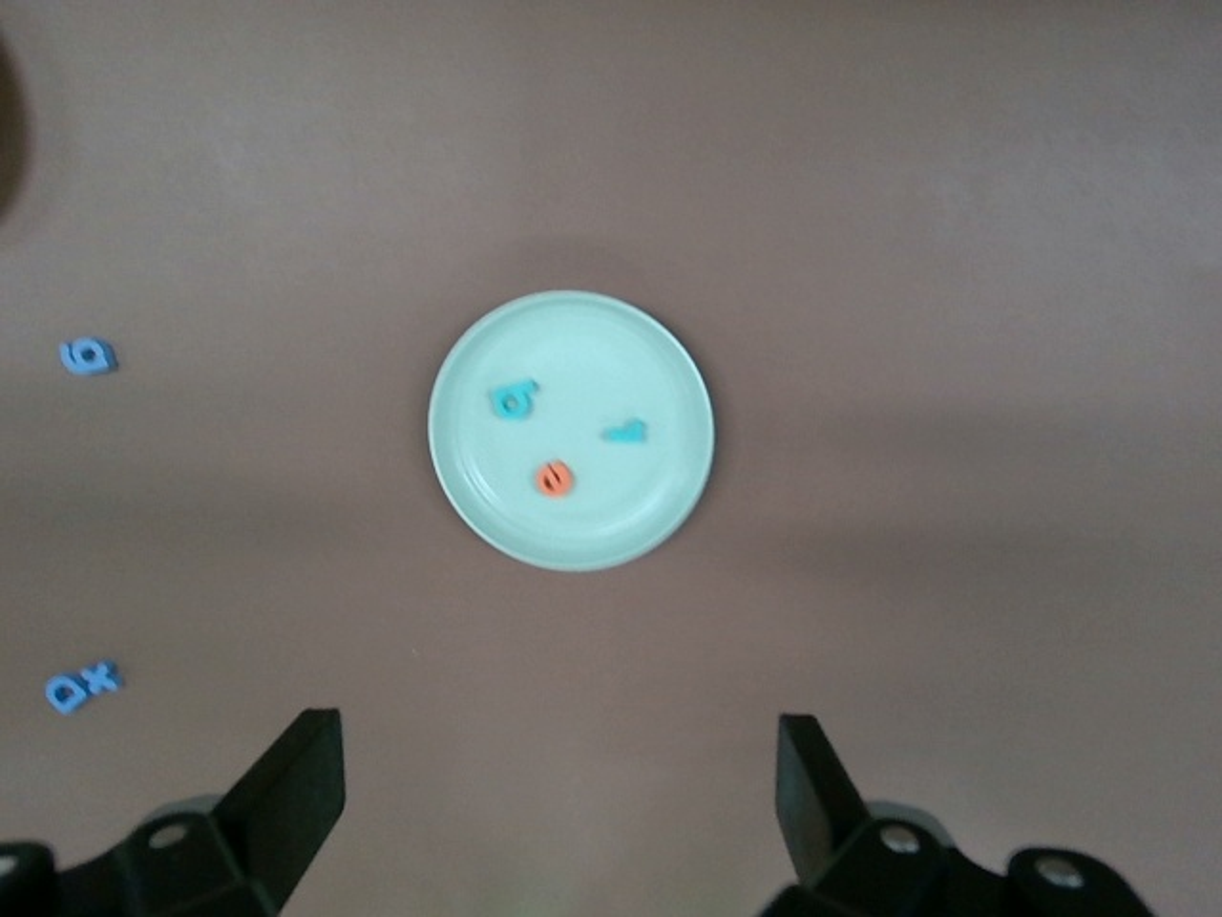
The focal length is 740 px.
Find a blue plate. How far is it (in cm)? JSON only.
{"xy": [569, 411], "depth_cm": 53.3}
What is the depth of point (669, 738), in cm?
60.0
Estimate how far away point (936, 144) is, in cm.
48.4
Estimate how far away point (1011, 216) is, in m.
0.493
